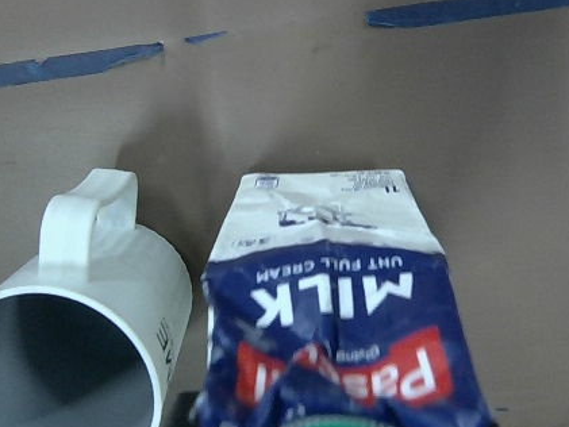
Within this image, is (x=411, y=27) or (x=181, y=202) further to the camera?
(x=181, y=202)

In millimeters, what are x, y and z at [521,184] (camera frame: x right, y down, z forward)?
(113, -14, 298)

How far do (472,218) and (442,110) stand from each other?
0.181 ft

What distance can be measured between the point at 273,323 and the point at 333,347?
0.02 meters

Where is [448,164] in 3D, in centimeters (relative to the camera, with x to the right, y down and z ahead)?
(7.7, -2.3, 29.5)

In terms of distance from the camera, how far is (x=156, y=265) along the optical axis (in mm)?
273

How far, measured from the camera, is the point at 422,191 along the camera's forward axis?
299 mm

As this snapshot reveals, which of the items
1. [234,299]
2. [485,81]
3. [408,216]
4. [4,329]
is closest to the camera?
[234,299]

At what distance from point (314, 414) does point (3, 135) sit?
231 millimetres

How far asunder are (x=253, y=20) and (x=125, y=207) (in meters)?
0.10

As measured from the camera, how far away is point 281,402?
0.413ft

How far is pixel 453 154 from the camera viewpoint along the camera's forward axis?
0.29m

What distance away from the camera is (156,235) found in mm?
300

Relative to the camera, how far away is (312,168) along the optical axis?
0.30 metres

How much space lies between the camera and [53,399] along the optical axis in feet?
0.90

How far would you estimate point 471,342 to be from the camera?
32.2cm

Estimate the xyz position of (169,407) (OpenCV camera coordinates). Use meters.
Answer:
(-0.060, 0.101, 0.330)

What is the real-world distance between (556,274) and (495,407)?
7.9cm

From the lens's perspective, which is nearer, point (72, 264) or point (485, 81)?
point (72, 264)

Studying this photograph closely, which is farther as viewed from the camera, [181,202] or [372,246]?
[181,202]

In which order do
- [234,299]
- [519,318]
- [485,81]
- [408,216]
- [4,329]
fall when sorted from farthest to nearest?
[519,318], [485,81], [4,329], [408,216], [234,299]

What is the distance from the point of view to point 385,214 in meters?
0.21

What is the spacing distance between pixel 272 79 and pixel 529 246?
0.15 metres
